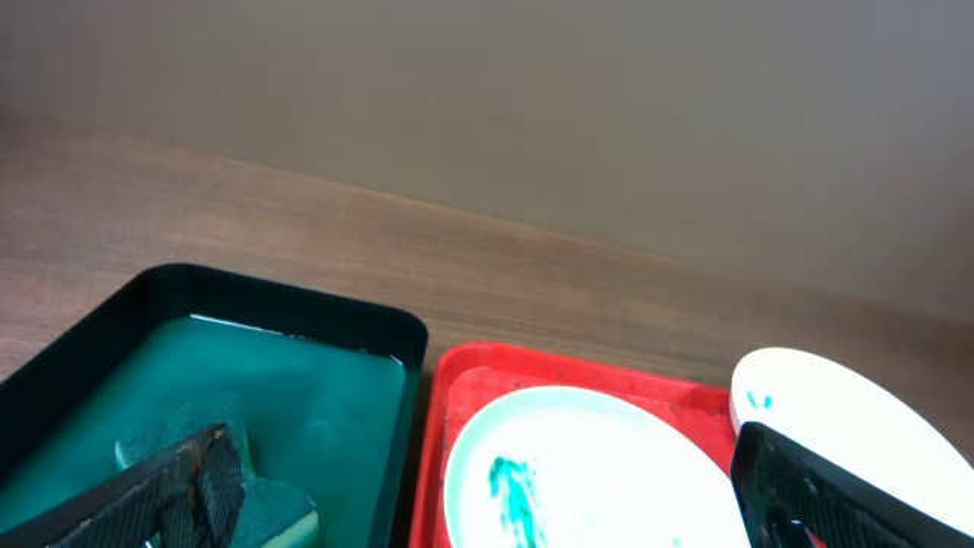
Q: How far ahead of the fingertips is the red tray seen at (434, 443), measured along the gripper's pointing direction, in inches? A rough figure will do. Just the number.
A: 6
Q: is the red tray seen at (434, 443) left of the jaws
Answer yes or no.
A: yes
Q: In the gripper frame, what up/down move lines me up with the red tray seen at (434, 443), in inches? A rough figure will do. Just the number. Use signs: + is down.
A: 6
